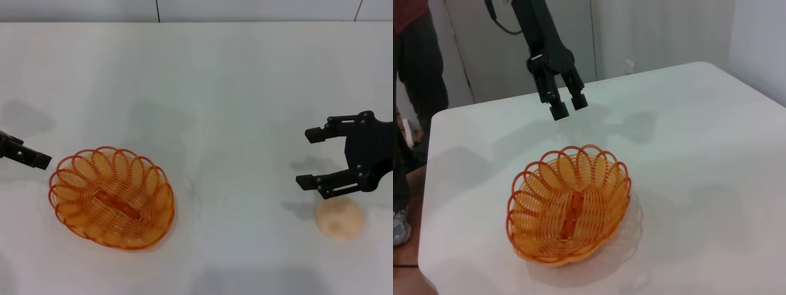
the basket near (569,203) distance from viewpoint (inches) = 19
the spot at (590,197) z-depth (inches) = 19
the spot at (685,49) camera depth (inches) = 42
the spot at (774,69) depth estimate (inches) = 28
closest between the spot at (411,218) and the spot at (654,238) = spot at (654,238)
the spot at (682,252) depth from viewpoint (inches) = 16
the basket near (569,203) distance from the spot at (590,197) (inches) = 1
